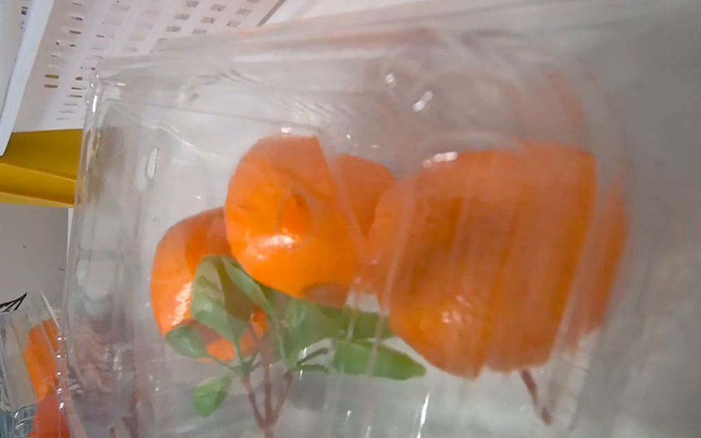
The camera is separated from the surface at [628, 415] by 11.3 cm.
Between the surface at [52, 345] and the surface at [28, 76], the one lying at greater depth is the surface at [52, 345].
The surface at [659, 248] sits 11.3 cm from the camera.
The surface at [641, 245] has a depth from the camera of 11.6 cm.
In the real scene, the surface at [659, 248] and the surface at [641, 245] are separated by 0.4 cm, point to point.
The camera sees the surface at [600, 419] at a depth of 11.8 cm.
In this image, the depth of the surface at [649, 254] is roughly 11.5 cm.
